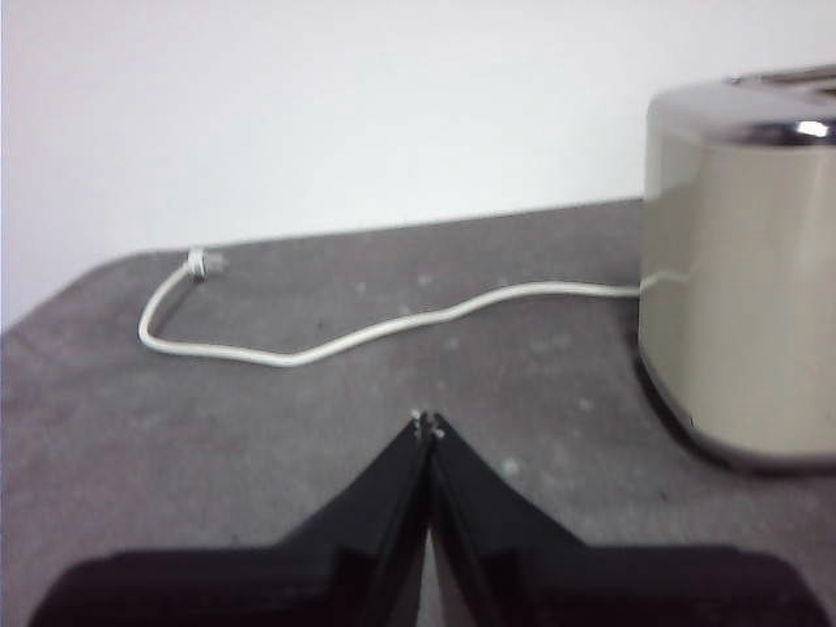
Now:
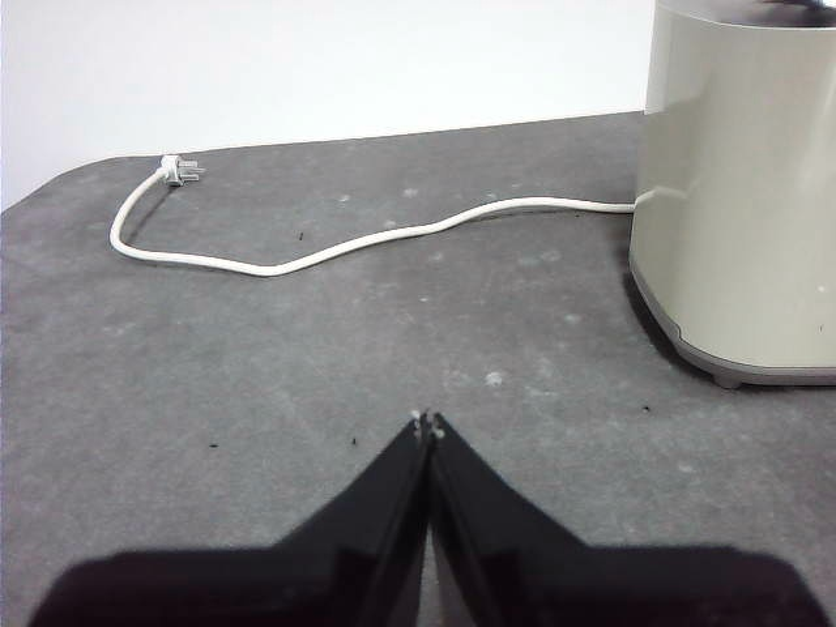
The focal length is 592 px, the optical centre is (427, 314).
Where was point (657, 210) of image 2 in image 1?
[661, 295]
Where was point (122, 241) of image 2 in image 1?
[150, 334]
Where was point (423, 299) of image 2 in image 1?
[439, 387]
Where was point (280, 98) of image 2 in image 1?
[300, 194]
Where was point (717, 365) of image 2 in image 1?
[730, 450]
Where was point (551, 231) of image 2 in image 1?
[562, 317]
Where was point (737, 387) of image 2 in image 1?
[752, 474]
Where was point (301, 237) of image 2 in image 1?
[320, 326]
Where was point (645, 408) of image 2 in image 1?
[662, 496]
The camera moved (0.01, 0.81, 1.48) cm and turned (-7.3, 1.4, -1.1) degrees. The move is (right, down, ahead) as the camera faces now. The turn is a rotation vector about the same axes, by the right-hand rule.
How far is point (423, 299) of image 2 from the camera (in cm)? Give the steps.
Match in image 1: (439, 387)
Lens distortion: small
Without the rotation = (439, 387) rotated by (7.3, -1.4, 1.1) degrees = (424, 311)
Shift in y = 311 − 299 = 12 px
Pixels from centre = 311 − 314 = -3 px
Depth = (focal length × move down − pixels from centre × move ahead) ÷ shift = (592 × 0.81 − (-3) × 1.48) ÷ 12 = (479.52 − (-4.44)) ÷ 12 = 483.96 ÷ 12 = 40.3 cm
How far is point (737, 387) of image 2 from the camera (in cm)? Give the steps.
Match in image 1: (752, 474)
Lens distortion: small
Without the rotation = (752, 474) rotated by (7.3, -1.4, 1.1) degrees = (723, 400)
Shift in x = 723 − 737 = -14 px
Pixels from centre = 723 − 427 = 296 px
Depth = (focal length × move right − pixels from centre × move ahead) ÷ shift = (592 × 0.01 − 296 × 1.48) ÷ (-14) = (5.92 − 438.08) ÷ (-14) = -432.16 ÷ (-14) = 30.9 cm
